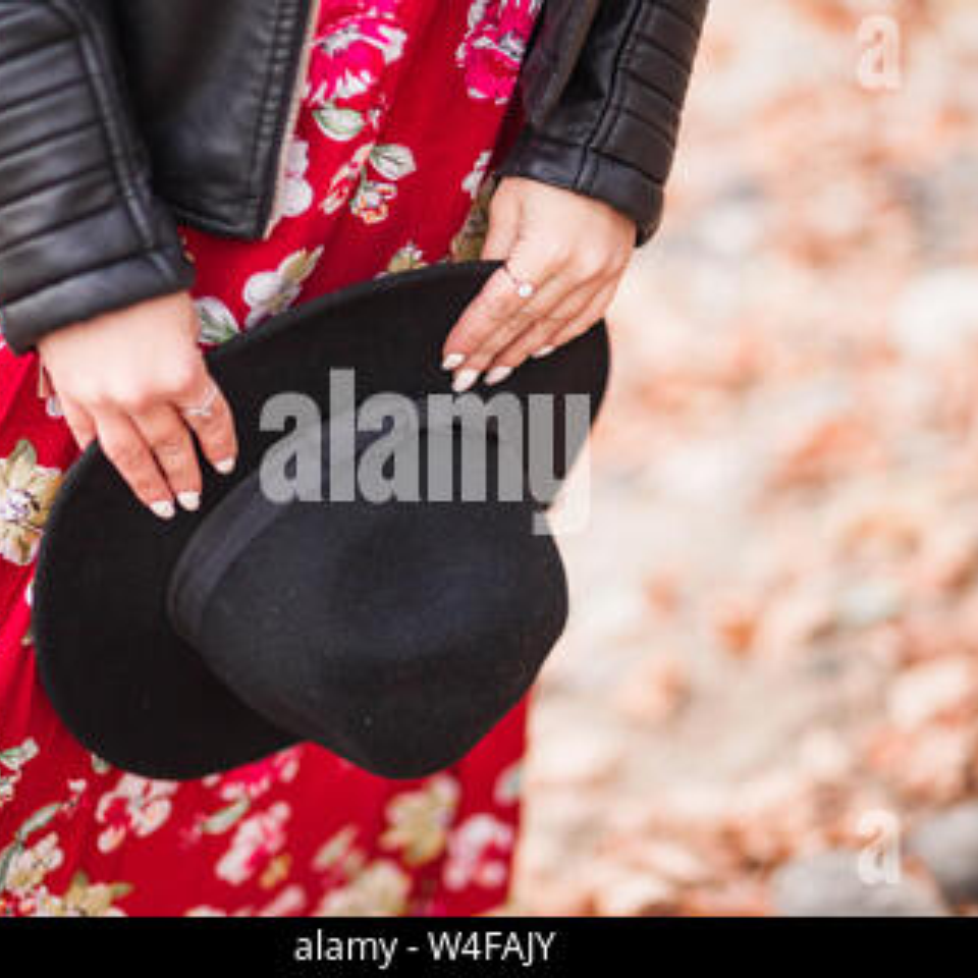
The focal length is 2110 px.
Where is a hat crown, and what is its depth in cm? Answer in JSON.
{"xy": [377, 600], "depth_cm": 101.4}
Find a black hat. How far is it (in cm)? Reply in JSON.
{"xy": [322, 548], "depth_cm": 101.9}
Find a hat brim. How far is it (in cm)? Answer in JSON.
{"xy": [139, 548], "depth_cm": 104.5}
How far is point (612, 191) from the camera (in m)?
1.040
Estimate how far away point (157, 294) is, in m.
0.931
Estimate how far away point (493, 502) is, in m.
1.065
